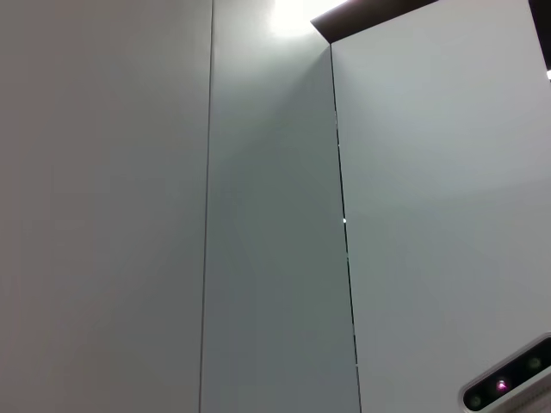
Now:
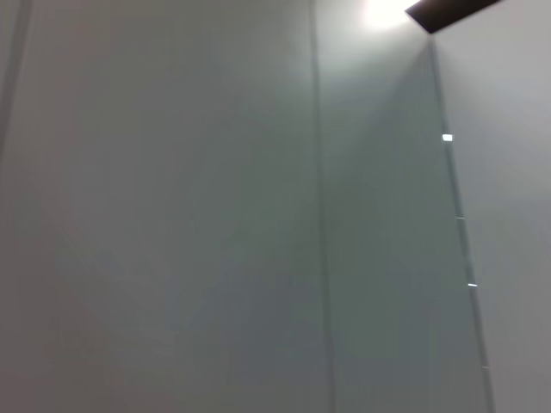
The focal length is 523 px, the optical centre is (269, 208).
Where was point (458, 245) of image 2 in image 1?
[341, 247]
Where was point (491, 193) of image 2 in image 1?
[373, 199]
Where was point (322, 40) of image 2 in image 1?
[221, 34]
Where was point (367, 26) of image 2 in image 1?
[268, 25]
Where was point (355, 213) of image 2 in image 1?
[242, 211]
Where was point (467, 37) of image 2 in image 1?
[363, 49]
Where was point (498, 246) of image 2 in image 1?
[376, 250]
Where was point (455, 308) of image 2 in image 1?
[334, 308]
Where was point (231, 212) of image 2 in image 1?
[108, 201]
